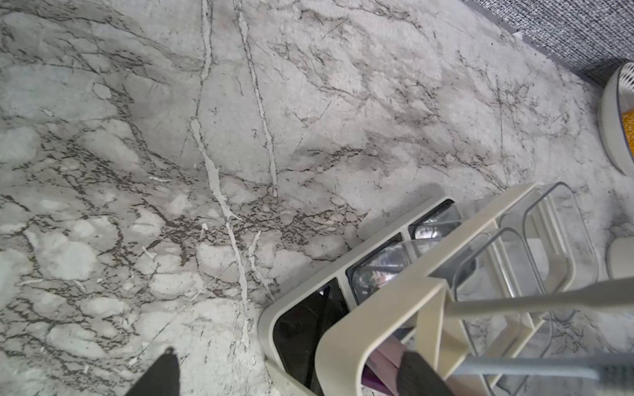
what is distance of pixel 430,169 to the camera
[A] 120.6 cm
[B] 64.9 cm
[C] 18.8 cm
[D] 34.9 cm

[D]

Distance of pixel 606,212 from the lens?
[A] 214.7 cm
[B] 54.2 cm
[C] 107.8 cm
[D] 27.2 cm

[B]

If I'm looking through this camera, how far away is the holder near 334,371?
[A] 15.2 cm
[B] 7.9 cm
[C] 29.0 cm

[A]

